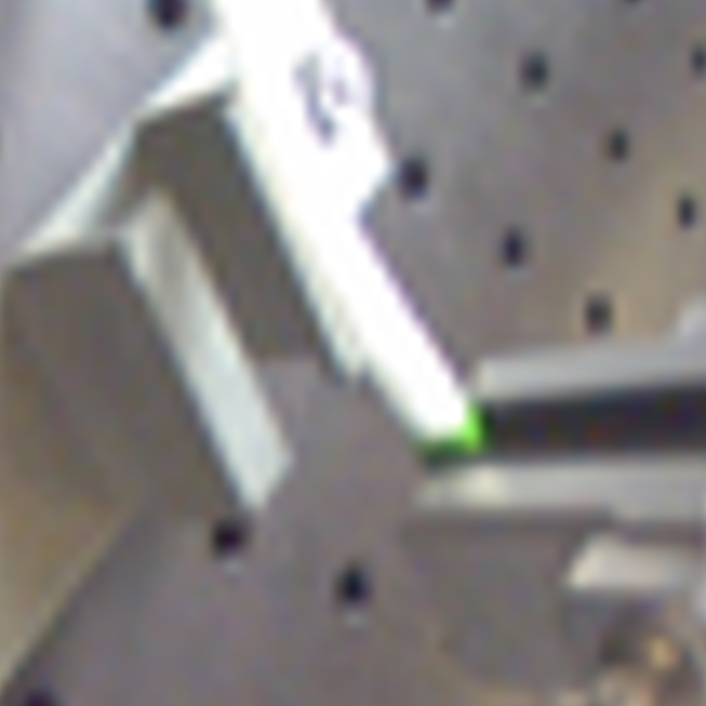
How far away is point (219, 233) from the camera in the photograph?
16.9 cm

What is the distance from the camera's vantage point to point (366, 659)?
20.8 centimetres

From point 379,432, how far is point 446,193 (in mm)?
32

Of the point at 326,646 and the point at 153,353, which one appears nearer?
the point at 153,353

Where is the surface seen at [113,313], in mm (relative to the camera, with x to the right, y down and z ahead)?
(-26, -3, 153)

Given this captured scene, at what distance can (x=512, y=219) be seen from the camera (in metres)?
0.234

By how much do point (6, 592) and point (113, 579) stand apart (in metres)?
0.019

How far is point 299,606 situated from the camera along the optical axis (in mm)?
200

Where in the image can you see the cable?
(259,6)

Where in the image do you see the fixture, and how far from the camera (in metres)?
(59,406), 0.168 metres

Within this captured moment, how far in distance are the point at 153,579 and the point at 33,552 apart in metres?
0.021

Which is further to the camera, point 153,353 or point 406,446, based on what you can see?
point 406,446

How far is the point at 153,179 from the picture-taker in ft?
0.572

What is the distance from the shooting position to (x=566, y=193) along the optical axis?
9.63 inches

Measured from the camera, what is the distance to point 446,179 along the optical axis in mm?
223

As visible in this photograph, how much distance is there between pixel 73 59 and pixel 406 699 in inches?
3.55

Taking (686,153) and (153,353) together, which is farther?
(686,153)

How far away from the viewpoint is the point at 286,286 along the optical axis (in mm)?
165

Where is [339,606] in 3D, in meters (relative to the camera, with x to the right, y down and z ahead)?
(-0.002, 0.028, 0.205)
